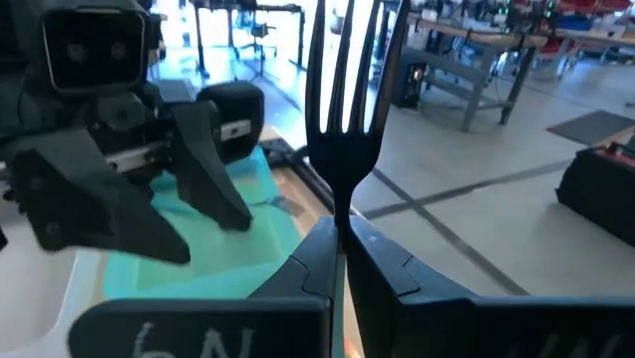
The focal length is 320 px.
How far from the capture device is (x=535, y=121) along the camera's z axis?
3446 mm

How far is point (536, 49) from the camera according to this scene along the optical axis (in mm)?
2894

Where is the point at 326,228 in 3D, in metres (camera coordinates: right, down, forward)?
(0.003, 0.014, 0.094)

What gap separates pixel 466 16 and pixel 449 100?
84.9 centimetres

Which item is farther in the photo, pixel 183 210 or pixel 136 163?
pixel 183 210

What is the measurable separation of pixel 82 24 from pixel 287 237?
33.2 cm

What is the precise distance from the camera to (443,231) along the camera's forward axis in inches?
71.52

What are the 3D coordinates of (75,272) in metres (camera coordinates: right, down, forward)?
(-0.214, 0.083, 0.284)

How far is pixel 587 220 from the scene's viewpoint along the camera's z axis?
1.977 metres

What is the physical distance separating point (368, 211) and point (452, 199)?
0.590 meters

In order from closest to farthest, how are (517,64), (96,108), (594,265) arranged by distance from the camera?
1. (96,108)
2. (594,265)
3. (517,64)

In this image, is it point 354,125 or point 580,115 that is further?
point 580,115

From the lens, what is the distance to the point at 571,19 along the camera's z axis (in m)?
4.212

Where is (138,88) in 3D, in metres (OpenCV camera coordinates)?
(-0.102, -0.052, 0.183)

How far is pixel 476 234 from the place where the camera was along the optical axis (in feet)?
5.968

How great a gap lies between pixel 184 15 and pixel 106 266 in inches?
154.93

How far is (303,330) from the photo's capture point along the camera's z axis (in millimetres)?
34

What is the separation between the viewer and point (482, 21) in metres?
3.128

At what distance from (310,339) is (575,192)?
8.400ft

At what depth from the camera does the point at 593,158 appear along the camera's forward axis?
1898 mm

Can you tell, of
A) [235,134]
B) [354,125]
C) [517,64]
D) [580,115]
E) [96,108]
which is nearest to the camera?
[354,125]

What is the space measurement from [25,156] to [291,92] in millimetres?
3768

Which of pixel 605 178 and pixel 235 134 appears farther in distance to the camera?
pixel 605 178
